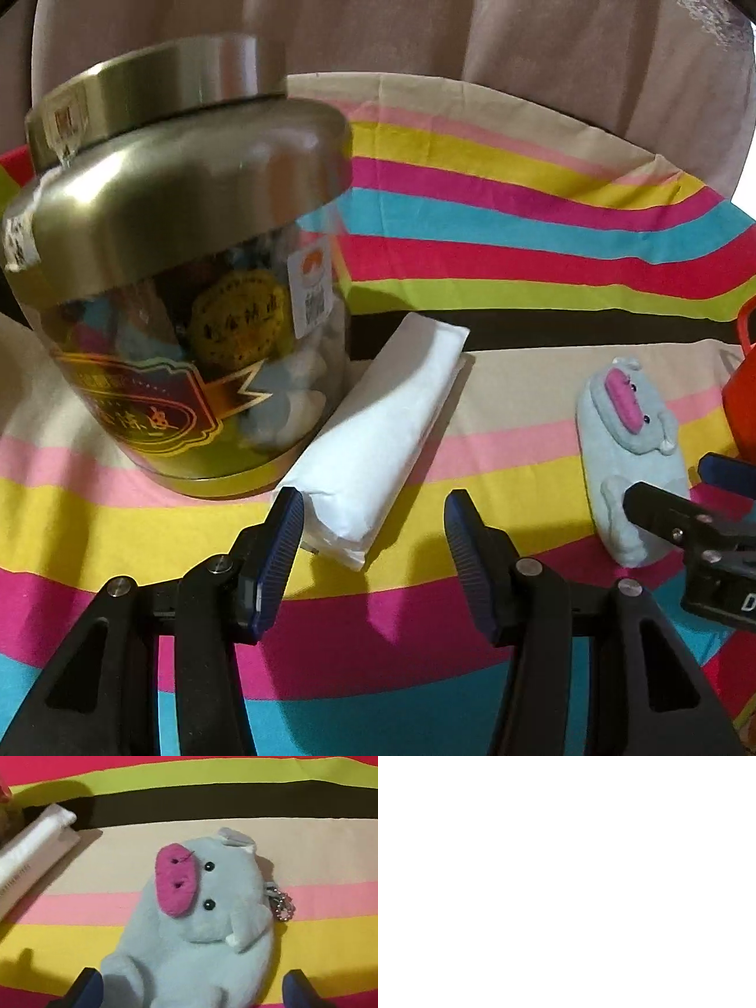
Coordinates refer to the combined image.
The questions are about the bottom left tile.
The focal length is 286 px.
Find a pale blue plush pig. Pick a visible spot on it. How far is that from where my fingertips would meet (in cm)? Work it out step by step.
Where the fingertips would meet: pixel (195, 973), depth ≈ 12.9 cm
Pale blue plush pig: pixel (189, 953), depth ≈ 13.0 cm
Ahead = object depth − fingertip depth = 13.0 − 12.9 = 0.1 cm
Right of the fingertips ≈ -0.3 cm
Down from the fingertips ≈ -0.9 cm
Straight-line distance = √(ahead² + right² + down²) = √(0.1² + (-0.3)² + (-0.9)²) = 1.0 cm
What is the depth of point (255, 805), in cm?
20.3
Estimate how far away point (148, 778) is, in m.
0.236
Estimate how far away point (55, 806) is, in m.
0.194
